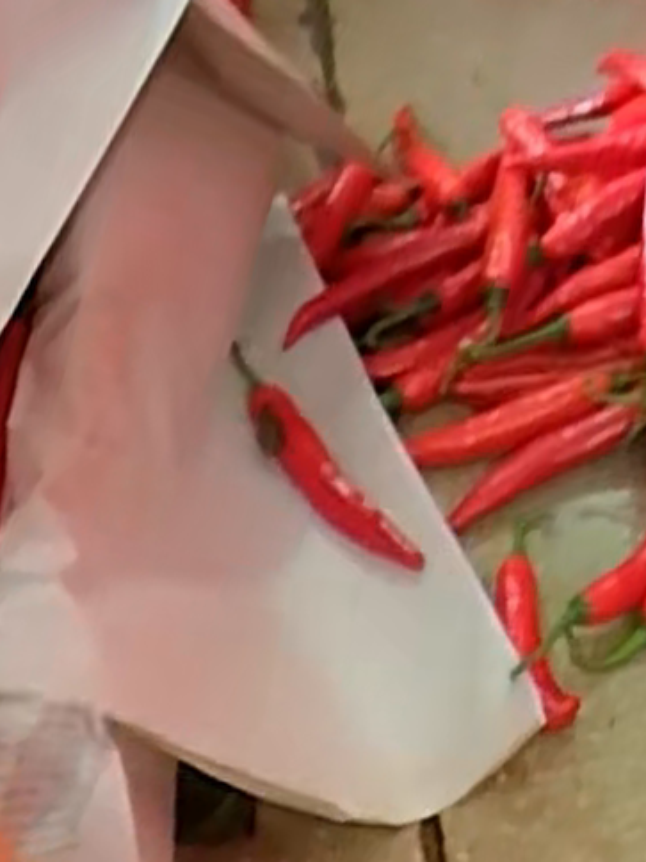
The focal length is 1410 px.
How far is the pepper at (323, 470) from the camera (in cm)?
69.8
